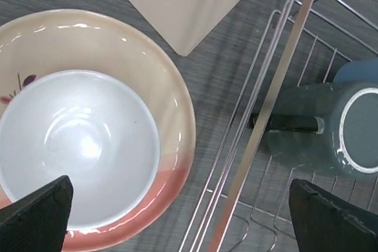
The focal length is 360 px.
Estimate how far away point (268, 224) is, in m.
0.40
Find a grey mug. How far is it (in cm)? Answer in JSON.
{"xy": [356, 136], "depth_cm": 28.9}
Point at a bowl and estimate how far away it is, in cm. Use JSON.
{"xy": [78, 145], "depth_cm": 31.2}
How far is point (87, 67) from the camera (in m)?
0.31
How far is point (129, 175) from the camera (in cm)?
29.0
